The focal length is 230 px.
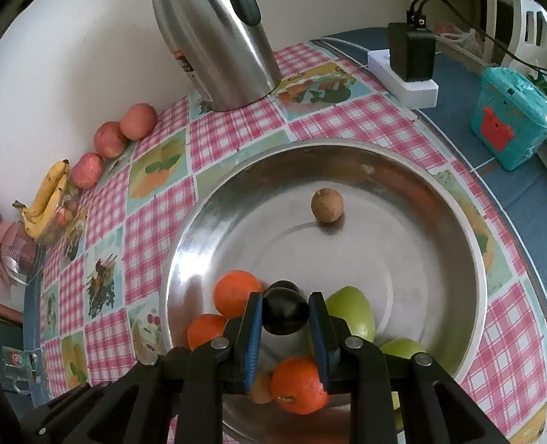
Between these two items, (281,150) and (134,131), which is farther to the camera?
(134,131)

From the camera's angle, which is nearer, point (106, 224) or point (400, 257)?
point (400, 257)

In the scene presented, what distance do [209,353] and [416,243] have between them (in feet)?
0.495

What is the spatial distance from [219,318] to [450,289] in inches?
6.33

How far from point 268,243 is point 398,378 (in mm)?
144

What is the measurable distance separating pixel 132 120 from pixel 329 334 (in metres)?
0.436

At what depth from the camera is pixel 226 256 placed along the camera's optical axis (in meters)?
0.195

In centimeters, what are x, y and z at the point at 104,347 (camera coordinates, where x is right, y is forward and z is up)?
(-21.6, 20.1, -15.0)

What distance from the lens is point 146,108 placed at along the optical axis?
0.342 meters

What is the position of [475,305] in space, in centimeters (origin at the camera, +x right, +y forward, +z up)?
(11.9, 9.1, -4.6)

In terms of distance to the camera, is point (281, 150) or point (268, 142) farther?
point (268, 142)

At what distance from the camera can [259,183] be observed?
0.646 ft

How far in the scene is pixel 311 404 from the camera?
99 millimetres

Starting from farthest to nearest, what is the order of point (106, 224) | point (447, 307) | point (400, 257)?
1. point (106, 224)
2. point (400, 257)
3. point (447, 307)

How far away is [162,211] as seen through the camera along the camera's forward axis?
0.253 meters

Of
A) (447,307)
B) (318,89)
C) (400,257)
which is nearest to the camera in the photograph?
(447,307)

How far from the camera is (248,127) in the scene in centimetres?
26.3

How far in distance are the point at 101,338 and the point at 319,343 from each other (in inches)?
11.37

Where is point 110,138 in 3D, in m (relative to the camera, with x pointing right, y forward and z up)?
(-0.314, 0.346, 0.168)

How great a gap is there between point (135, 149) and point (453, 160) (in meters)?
0.472

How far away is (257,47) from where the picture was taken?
0.783 ft

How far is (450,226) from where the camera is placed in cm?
12.2

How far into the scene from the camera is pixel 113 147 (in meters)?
0.359
